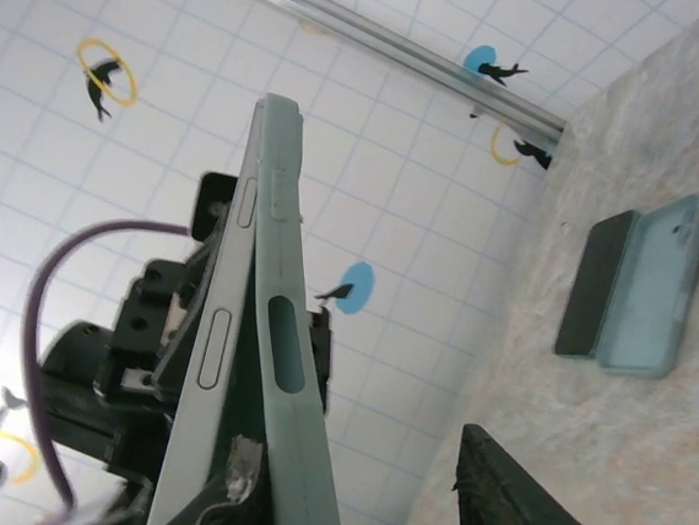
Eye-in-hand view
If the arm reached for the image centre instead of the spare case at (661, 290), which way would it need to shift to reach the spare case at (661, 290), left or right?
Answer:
right
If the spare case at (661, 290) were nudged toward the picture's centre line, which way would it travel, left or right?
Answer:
left
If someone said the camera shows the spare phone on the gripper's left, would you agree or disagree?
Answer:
disagree
